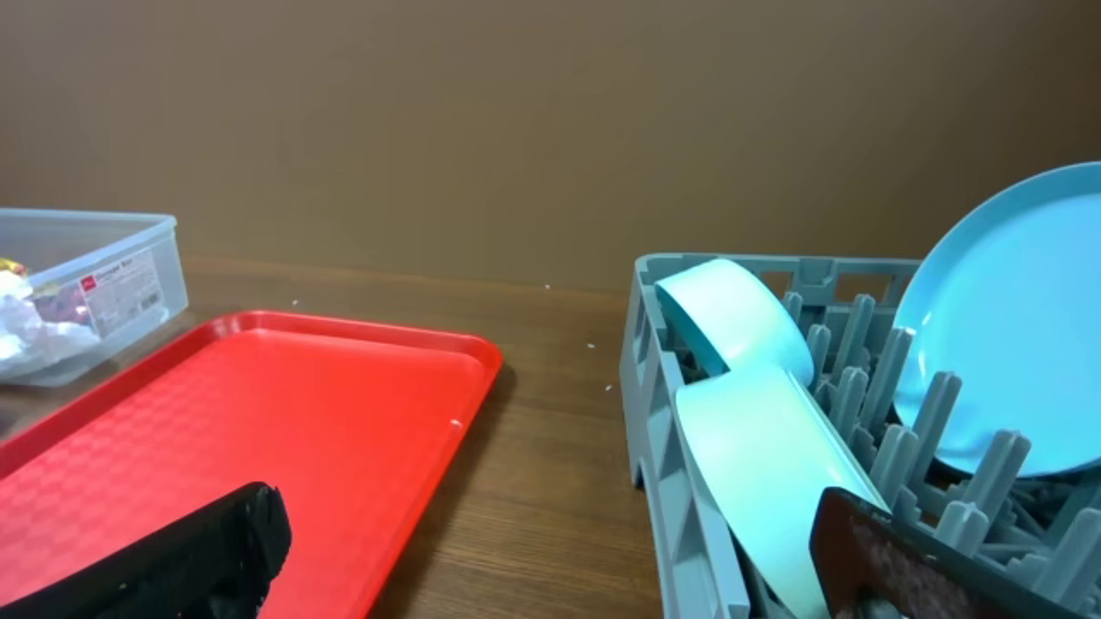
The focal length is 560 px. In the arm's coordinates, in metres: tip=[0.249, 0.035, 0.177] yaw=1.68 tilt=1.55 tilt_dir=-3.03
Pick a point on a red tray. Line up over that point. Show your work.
Red tray: at (312, 404)
Spot straight below the gripper: below the picture
Error right in the picture ≈ -0.184 m
Error up in the picture ≈ 0.292 m
Picture right, in the arm's axes = (cos(yaw), sin(yaw)) = (cos(1.68), sin(1.68)) = (-0.109, 0.994)
Picture up, in the arm's axes = (-sin(yaw), cos(yaw)) = (-0.994, -0.109)
Move = error right * picture right + error up * picture up = -0.184 * (-0.109, 0.994) + 0.292 * (-0.994, -0.109) = (-0.270, -0.215) m
Target = tip + move = (0.249, 0.035) + (-0.270, -0.215) = (-0.021, -0.180) m
Distance to move = sqrt((-0.270)^2 + (-0.215)^2) = 0.345 m
Lined up before the move (within 0.02 m)? 0.345 >= 0.02, so no
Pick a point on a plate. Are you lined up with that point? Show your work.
Plate: at (1003, 293)
Spot straight below the gripper: below the picture
Error right in the picture ≈ 0.304 m
Error up in the picture ≈ 0.265 m
Picture right, in the arm's axes = (cos(yaw), sin(yaw)) = (cos(1.68), sin(1.68)) = (-0.109, 0.994)
Picture up, in the arm's axes = (-sin(yaw), cos(yaw)) = (-0.994, -0.109)
Move = error right * picture right + error up * picture up = 0.304 * (-0.109, 0.994) + 0.265 * (-0.994, -0.109) = (-0.297, 0.273) m
Target = tip + move = (0.249, 0.035) + (-0.297, 0.273) = (-0.048, 0.308) m
Distance to move = sqrt((-0.297)^2 + 0.273^2) = 0.403 m
Lined up (within 0.02 m)? 0.403 >= 0.02, so no
